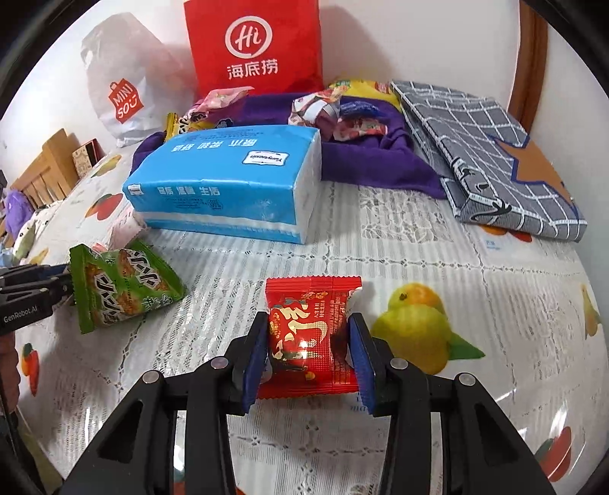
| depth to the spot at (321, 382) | 93 mm. |
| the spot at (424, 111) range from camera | 217 mm. |
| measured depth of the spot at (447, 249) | 160 mm. |
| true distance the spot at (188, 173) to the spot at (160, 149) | 72 mm. |
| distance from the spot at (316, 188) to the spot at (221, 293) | 111 mm. |
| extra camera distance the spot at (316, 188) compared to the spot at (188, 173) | 52 mm. |
